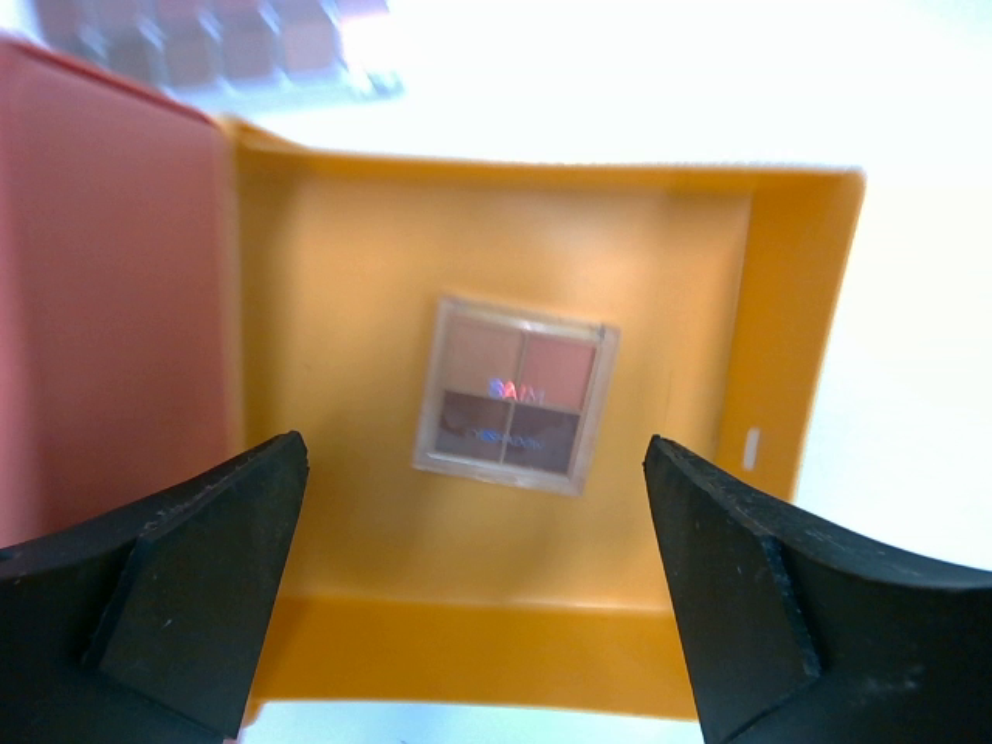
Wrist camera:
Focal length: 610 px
[request] How far is it, along the gripper's heading, from the fingertips to the yellow drawer near (x=343, y=279) in inches?
[reply] 3.8 inches or so.
[request] Is the yellow drawer near (x=343, y=279) left or right of the gripper, and by how much in inches?
[reply] Roughly 2.1 inches to the left.
[request] How far laterally do the gripper fingers have to travel to be aligned with the four-pan palette near (x=516, y=396) in inches?
[reply] Roughly 0.5 inches to the right for the four-pan palette near (x=516, y=396).
